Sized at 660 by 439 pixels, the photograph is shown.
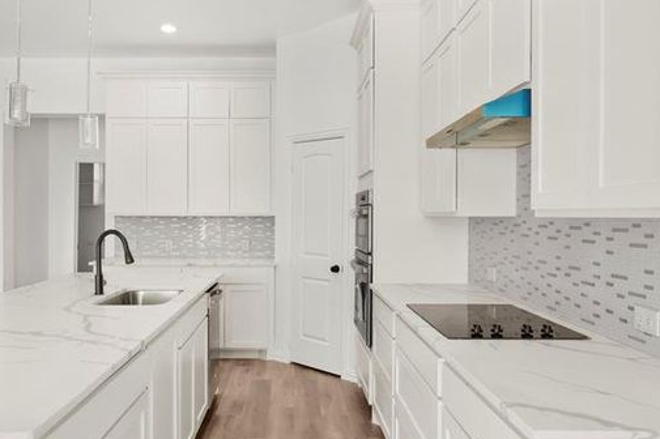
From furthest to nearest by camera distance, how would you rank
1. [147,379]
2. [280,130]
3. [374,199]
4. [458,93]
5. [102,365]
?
[280,130], [374,199], [458,93], [147,379], [102,365]

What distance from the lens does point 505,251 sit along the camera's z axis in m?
2.96

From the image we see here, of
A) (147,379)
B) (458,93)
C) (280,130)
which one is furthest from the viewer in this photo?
(280,130)

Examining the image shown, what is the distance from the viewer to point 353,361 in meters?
4.35

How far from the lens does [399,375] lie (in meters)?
2.61

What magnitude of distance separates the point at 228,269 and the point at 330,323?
1.20m

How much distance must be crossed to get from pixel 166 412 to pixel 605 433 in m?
1.66

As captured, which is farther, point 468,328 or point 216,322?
point 216,322

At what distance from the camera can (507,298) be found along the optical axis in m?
2.91

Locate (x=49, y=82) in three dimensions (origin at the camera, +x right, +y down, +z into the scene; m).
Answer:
(-2.99, -1.45, 5.44)

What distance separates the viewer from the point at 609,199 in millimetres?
1430

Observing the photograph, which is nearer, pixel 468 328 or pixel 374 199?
pixel 468 328

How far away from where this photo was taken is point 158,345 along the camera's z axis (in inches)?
80.6

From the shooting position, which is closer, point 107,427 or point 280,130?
point 107,427

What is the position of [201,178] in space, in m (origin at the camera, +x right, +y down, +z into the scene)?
(-1.30, -0.41, 5.29)

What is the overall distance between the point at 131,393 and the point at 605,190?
1524mm

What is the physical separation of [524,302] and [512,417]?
162cm

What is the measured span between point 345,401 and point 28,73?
4651 mm

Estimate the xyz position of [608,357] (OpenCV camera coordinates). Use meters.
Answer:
(0.87, 0.43, 1.75)

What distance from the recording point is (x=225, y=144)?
17.3 feet

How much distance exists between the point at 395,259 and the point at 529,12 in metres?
1.89

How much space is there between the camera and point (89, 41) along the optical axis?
4.80m

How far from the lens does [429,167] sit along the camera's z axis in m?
3.29
